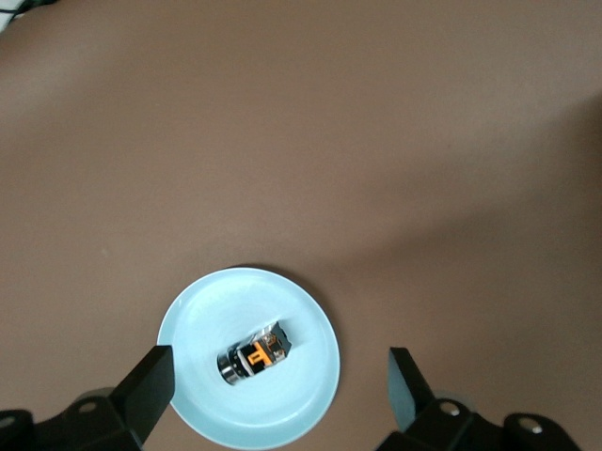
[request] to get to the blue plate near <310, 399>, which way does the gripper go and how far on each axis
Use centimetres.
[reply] 1.7 centimetres to the right, 12.7 centimetres down and 19.1 centimetres forward
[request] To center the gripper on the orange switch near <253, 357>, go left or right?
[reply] left
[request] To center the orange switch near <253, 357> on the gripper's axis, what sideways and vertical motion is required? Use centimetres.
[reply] 3.7 centimetres to the left and 7.3 centimetres down
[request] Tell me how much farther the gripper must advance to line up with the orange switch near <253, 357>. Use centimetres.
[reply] around 17.1 centimetres
